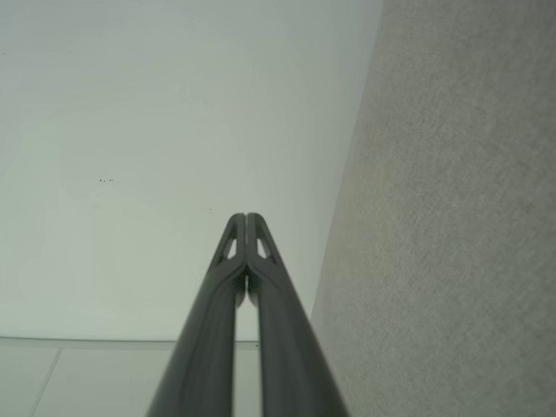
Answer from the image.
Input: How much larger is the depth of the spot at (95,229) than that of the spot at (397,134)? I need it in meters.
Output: Roughly 0.433 metres.
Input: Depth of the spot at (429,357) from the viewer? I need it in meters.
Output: Depth: 0.217 metres.
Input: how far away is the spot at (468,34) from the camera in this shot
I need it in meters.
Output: That's 0.180 metres.
